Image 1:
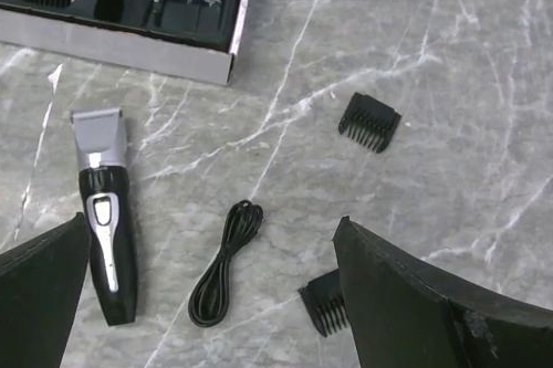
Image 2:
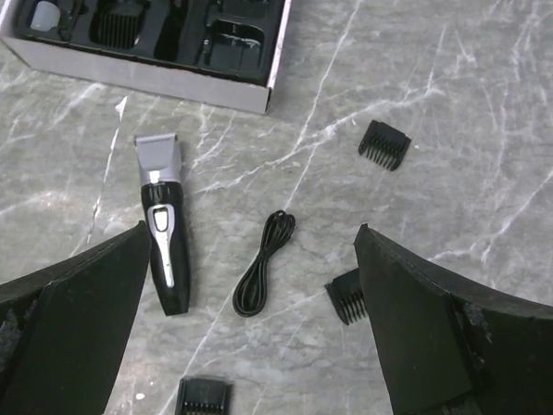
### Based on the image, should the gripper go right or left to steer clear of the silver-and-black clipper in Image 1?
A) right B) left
A)

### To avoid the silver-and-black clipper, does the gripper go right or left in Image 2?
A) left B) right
B)

